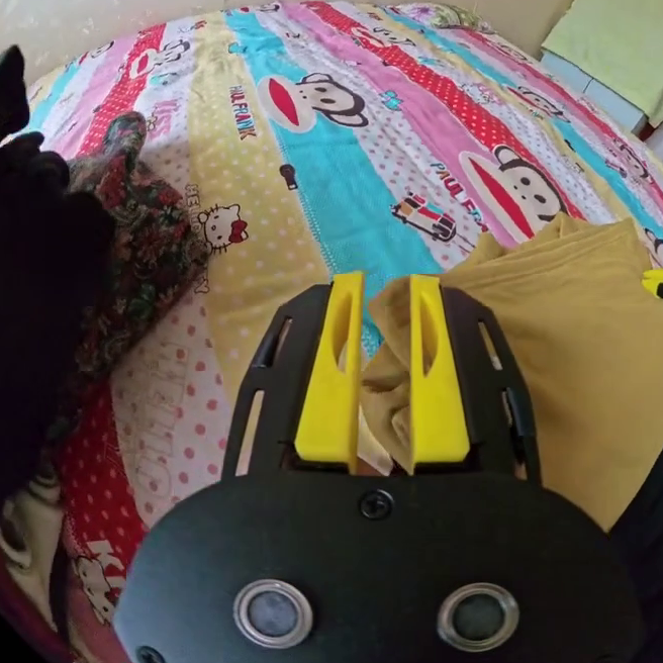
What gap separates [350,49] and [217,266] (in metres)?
0.778

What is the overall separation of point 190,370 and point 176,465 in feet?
0.267

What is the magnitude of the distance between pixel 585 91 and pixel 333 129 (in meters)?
2.271

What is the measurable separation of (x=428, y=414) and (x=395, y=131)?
473 millimetres

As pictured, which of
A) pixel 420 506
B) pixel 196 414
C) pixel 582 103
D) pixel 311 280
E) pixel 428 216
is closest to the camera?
pixel 420 506

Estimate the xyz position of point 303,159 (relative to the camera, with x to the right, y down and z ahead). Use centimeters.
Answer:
(-4.6, -22.6, 33.8)

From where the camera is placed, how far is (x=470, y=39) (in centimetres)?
69.1

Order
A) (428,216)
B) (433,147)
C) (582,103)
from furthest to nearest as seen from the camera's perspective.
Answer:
(582,103) → (433,147) → (428,216)

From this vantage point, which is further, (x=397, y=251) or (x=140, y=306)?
(x=397, y=251)

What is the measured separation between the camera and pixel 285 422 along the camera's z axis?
0.074 meters

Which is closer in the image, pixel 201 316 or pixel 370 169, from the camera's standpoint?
pixel 201 316

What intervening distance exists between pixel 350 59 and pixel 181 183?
0.591m

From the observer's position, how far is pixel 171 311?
258 mm

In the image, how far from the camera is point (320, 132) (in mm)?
357

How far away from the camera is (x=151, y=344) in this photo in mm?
249

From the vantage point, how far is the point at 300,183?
0.323m

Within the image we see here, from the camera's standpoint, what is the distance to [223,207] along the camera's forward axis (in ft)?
0.974

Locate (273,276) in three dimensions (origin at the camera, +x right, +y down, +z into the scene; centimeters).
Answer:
(-5.7, -5.1, 27.1)

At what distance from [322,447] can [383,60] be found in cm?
86.2

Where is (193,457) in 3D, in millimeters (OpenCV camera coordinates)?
(-114, 104, 213)

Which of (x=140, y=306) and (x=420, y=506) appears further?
(x=140, y=306)

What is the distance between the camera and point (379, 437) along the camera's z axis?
0.208m

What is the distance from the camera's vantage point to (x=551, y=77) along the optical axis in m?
0.629
